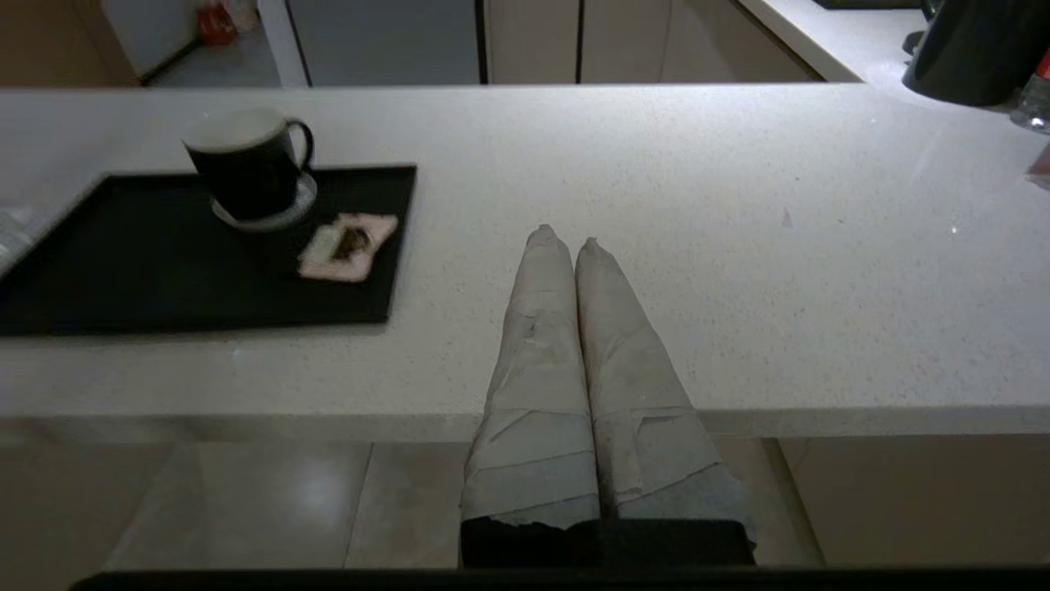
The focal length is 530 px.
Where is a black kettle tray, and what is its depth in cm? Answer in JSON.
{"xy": [140, 268], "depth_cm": 48.4}
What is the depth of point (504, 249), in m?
0.515
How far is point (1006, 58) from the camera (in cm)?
68.9
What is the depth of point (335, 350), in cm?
42.3
